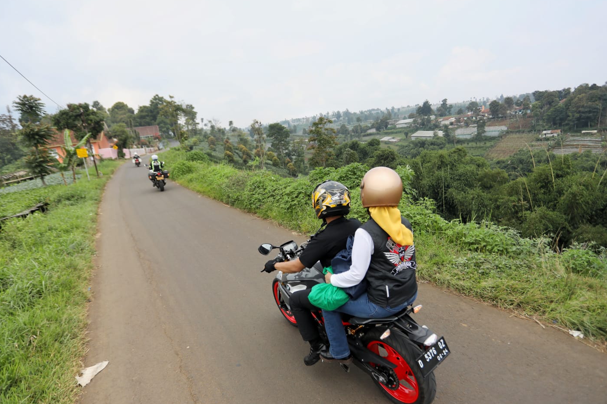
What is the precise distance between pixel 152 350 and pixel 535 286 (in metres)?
4.27

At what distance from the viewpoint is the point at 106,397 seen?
268 centimetres

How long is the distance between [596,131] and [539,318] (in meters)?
20.3

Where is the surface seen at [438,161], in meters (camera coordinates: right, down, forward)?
(10.94, -3.28, 22.88)

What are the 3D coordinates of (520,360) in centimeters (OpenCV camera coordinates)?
(184, 135, 235)

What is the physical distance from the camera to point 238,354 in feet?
9.80

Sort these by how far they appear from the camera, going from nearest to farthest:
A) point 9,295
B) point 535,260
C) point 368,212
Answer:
point 368,212 < point 535,260 < point 9,295

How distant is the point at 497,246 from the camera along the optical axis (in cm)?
390

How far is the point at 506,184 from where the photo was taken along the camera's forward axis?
18015mm

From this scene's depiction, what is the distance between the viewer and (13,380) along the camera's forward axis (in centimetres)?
272

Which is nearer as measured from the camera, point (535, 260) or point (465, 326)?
point (465, 326)

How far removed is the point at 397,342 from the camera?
197cm

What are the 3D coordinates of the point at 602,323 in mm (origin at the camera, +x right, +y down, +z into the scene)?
(2633, 1074, 2429)

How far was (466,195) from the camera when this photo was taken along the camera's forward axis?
1956 cm

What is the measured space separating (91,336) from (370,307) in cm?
359

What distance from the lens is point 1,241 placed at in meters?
6.64

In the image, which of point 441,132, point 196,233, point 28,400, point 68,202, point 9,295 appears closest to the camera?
point 28,400

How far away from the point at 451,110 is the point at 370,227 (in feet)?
157

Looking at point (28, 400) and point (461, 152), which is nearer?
point (28, 400)

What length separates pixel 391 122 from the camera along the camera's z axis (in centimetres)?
3968

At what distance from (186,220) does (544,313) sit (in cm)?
800

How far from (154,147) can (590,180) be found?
6417cm

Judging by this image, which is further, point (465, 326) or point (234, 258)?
point (234, 258)
